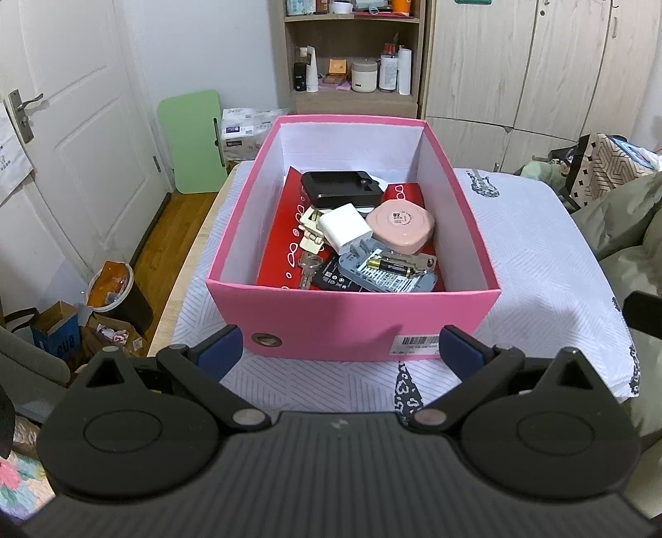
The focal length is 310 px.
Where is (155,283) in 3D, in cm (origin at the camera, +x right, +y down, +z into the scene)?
(-81.8, 11.4, 121.6)

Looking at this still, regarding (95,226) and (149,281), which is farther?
(149,281)

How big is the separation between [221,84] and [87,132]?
0.69m

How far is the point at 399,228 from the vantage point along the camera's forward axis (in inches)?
13.32

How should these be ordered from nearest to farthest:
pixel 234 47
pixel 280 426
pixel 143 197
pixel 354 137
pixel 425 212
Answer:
pixel 280 426
pixel 425 212
pixel 354 137
pixel 234 47
pixel 143 197

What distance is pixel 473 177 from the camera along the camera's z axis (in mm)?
483

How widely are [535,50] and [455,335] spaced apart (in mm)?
1194

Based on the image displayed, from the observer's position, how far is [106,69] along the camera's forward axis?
89.7 cm

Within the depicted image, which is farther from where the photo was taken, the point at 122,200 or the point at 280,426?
the point at 122,200

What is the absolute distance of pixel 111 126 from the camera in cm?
104.3

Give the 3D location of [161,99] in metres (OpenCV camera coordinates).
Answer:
(-0.932, -0.842, 1.287)

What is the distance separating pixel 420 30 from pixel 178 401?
3.792 ft

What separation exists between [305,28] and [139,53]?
0.87 meters

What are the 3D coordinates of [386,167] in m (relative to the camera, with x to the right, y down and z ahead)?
(0.071, -0.131, 0.435)

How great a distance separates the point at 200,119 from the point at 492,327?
1573 mm

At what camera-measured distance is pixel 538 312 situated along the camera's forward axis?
303mm

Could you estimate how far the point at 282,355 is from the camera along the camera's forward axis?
265 mm

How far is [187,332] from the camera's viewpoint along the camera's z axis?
0.29 metres

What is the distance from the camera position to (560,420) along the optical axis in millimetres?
48

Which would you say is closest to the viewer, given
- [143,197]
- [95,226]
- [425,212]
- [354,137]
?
[425,212]

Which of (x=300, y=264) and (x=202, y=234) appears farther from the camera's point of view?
(x=202, y=234)

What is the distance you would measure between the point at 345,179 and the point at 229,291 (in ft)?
0.79

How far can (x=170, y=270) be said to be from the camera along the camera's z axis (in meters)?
1.26
